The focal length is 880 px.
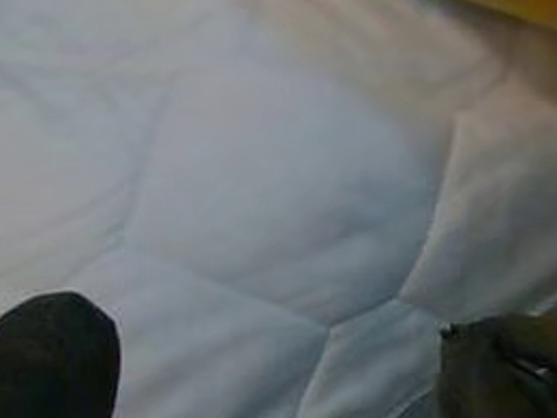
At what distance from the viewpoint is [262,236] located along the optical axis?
350 mm

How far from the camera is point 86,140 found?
1.181 feet

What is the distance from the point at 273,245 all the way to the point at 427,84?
0.344 ft

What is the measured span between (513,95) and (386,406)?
15.0 centimetres

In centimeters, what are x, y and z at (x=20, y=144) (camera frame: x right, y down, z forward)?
(-10.8, -2.6, 35.9)

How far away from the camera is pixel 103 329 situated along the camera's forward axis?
0.310 ft

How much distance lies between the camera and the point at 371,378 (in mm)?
379

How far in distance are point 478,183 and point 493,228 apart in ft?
0.076

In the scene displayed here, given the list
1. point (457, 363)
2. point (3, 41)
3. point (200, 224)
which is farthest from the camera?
point (3, 41)

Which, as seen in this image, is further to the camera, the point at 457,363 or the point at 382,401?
the point at 382,401

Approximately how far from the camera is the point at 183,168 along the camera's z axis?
0.354 metres

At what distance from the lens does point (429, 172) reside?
382mm

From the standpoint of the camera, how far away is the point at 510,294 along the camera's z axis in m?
0.420

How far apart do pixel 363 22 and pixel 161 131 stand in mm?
107

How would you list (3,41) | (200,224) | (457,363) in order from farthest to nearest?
(3,41), (200,224), (457,363)

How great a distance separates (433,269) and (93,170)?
15.3cm

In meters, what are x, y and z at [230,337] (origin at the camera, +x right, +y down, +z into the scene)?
(-0.019, 0.051, 0.339)

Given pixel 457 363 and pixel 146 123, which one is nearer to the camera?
pixel 457 363

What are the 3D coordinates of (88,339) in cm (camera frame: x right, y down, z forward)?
(-2.0, 1.4, 8.9)

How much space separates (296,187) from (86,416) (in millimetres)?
278

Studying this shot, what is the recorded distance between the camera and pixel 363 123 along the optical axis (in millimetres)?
378

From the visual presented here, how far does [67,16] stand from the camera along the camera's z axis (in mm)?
407
